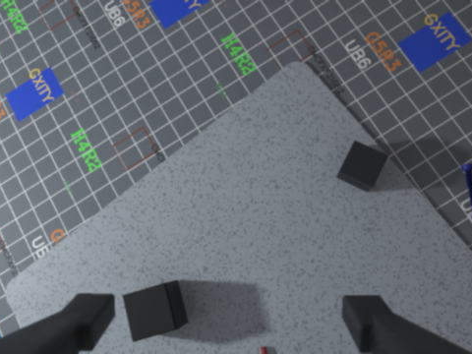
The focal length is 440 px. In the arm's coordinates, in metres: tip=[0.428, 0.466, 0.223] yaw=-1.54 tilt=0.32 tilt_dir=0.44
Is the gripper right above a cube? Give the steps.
Cube: pixel (154, 310)
Spot straight below the gripper: (277, 269)
Gap right in the picture ≈ -0.094 m
Gap up in the picture ≈ -0.030 m
Picture right, in the arm's axes = (cos(yaw), sin(yaw)) = (cos(-1.54), sin(-1.54)) = (0.031, -1.000)
Picture up, in the arm's axes = (-sin(yaw), cos(yaw)) = (1.000, 0.031)
Move = gap right · picture right + gap up · picture up = -0.094 · (0.031, -1.000) + (-0.030) · (1.000, 0.031) = (-0.033, 0.093) m
Goal = tip + move = (0.428, 0.466) + (-0.033, 0.093) = (0.395, 0.559) m
Distance to move = √((-0.033)² + 0.093²) = 0.099 m
Lined up (within 0.02 m)? 0.099 ≥ 0.02, so no
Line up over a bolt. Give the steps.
Bolt: pixel (471, 187)
Spot straight below the gripper: (277, 269)
Gap right in the picture ≈ 0.159 m
Gap up in the picture ≈ 0.068 m
Picture right, in the arm's axes = (cos(yaw), sin(yaw)) = (cos(-1.54), sin(-1.54)) = (0.031, -1.000)
Picture up, in the arm's axes = (-sin(yaw), cos(yaw)) = (1.000, 0.031)
Move = gap right · picture right + gap up · picture up = 0.159 · (0.031, -1.000) + 0.068 · (1.000, 0.031) = (0.073, -0.157) m
Goal = tip + move = (0.428, 0.466) + (0.073, -0.157) = (0.501, 0.309) m
Distance to move = √(0.073² + (-0.157)²) = 0.173 m
Lined up before the move (within 0.02 m)? 0.173 ≥ 0.02, so no
